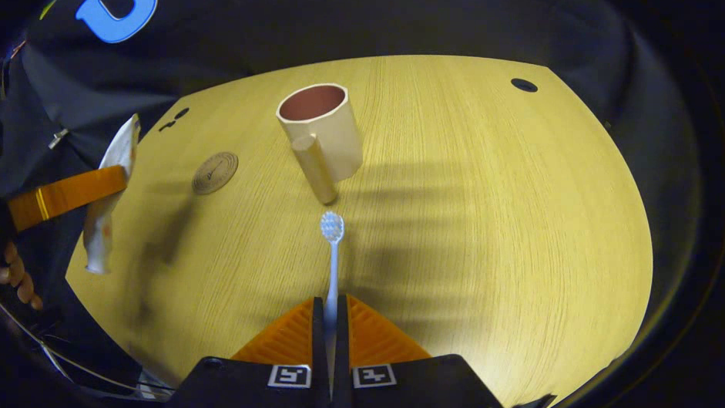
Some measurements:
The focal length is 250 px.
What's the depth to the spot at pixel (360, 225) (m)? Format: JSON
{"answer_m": 0.255}
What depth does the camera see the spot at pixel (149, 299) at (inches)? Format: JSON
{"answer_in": 8.9}
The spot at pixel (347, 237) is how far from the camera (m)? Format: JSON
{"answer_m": 0.250}
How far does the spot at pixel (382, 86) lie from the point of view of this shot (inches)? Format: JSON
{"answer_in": 15.8}
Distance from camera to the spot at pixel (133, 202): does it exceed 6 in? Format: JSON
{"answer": true}
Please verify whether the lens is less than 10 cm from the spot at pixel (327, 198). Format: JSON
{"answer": false}
